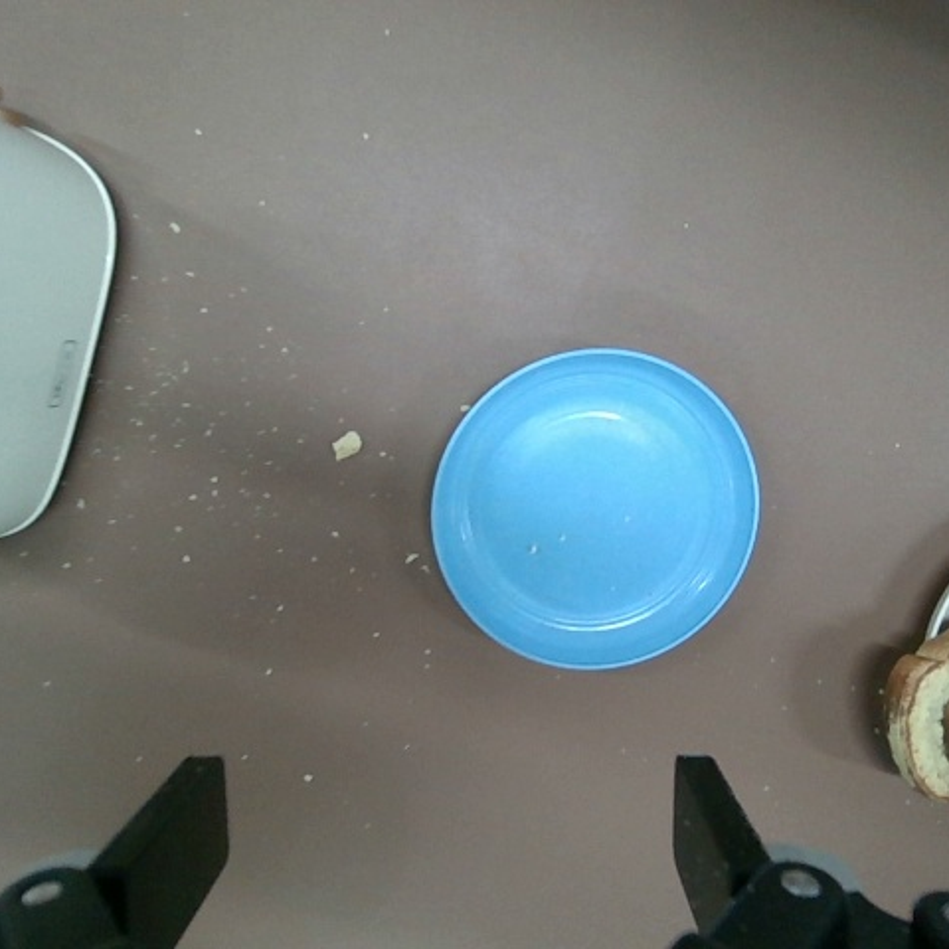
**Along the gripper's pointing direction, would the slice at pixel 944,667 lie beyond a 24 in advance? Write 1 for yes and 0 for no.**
0

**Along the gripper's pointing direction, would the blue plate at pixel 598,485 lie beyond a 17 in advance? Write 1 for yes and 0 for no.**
0

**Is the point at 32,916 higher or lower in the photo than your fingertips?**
lower

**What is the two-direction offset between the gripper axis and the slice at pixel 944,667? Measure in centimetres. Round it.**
right by 28 cm and down by 8 cm

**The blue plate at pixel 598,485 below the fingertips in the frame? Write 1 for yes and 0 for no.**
0

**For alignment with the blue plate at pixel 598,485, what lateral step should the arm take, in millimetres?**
right by 70 mm

